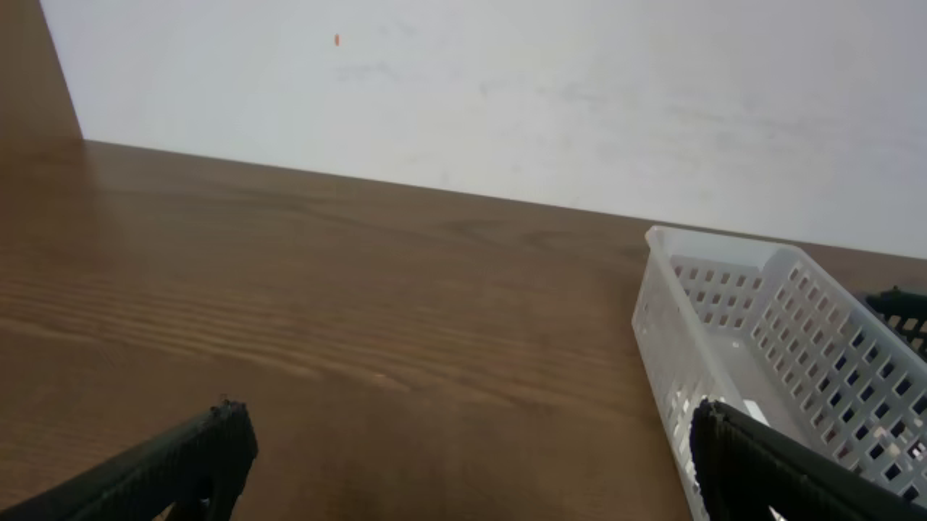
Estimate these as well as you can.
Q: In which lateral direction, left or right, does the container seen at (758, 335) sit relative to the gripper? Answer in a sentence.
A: The side of the gripper that the container seen at (758, 335) is on is the right.
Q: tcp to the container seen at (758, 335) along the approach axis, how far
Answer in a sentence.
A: Moving straight along its axis, the tool tip reaches the level of the container seen at (758, 335) after 26.8 centimetres.
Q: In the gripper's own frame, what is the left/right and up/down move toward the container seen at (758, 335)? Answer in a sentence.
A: Aligning the claw with the container seen at (758, 335) in the gripper's frame takes 25.4 centimetres right and 16.4 centimetres down.
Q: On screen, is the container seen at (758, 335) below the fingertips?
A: No.
